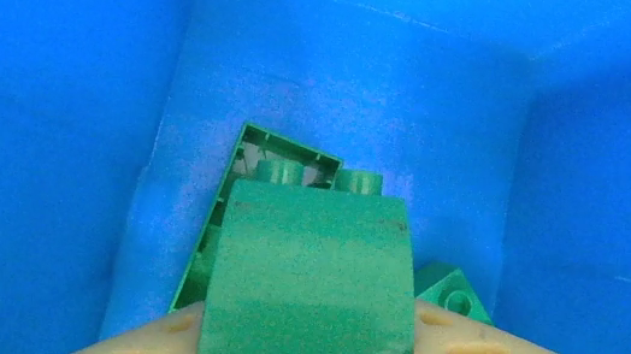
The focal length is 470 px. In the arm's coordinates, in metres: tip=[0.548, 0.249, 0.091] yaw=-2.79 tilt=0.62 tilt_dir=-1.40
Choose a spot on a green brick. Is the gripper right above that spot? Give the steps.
Green brick: pixel (311, 291)
Going straight down, the gripper lands at: (305, 325)
Gap right in the picture ≈ -0.003 m
Gap up in the picture ≈ 0.010 m
Picture right, in the arm's axes = (cos(yaw), sin(yaw)) = (cos(-2.79), sin(-2.79)) = (-0.939, -0.344)
Picture up, in the arm's axes = (-sin(yaw), cos(yaw)) = (0.344, -0.939)
Move = gap right · picture right + gap up · picture up = -0.003 · (-0.939, -0.344) + 0.010 · (0.344, -0.939) = (0.006, -0.008) m
Goal = tip + move = (0.548, 0.249) + (0.006, -0.008) = (0.554, 0.241) m
Length of the move = √(0.006² + (-0.008)²) = 0.010 m
Lined up (within 0.02 m)? 0.010 < 0.02, so yes
